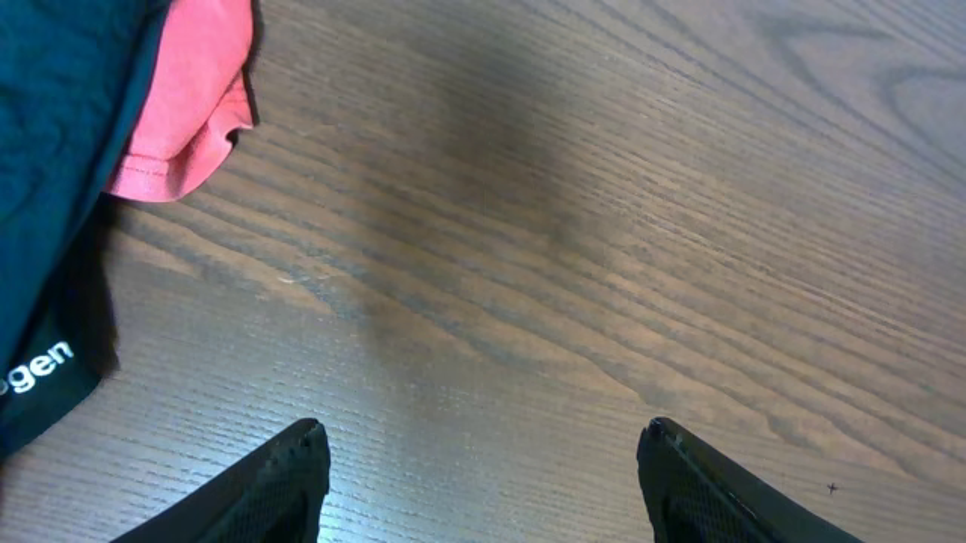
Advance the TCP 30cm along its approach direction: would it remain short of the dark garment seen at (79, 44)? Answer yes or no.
no
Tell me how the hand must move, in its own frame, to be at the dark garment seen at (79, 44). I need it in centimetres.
left by 14.5cm, up by 6.9cm and forward by 12.0cm
